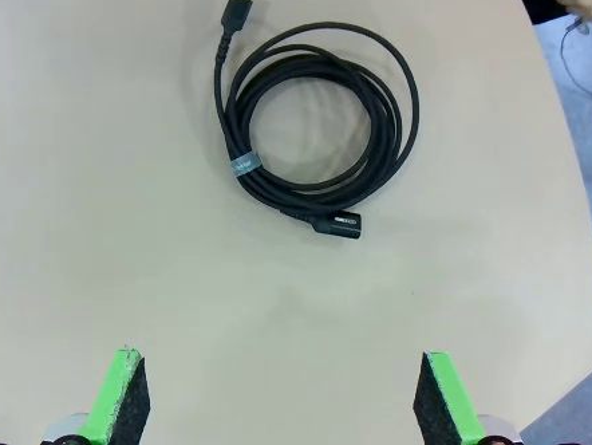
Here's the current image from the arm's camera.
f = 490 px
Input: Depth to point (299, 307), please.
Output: about 33.4 cm
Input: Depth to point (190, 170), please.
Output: about 30.9 cm
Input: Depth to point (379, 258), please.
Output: about 34.9 cm
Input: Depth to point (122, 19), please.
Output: about 29.1 cm
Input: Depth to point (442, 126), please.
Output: about 35.7 cm
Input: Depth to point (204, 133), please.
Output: about 31.0 cm
